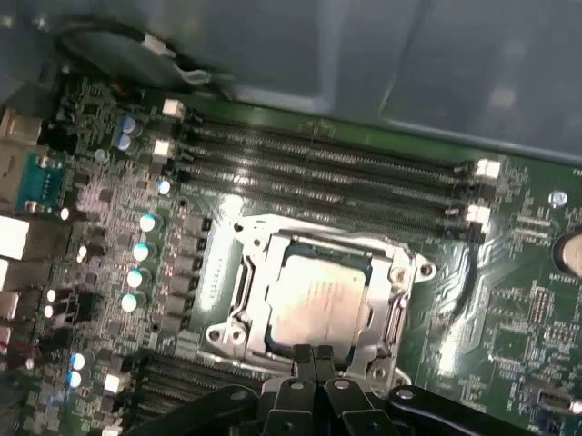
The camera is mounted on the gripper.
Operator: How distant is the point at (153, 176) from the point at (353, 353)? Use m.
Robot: About 0.13 m.
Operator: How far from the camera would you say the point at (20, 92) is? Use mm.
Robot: About 168 mm.
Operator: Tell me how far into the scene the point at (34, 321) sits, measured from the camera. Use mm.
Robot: About 189 mm.
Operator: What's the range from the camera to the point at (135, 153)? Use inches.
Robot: About 8 in.
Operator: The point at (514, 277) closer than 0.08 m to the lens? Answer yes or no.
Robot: No.
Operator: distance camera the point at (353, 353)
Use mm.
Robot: About 168 mm.
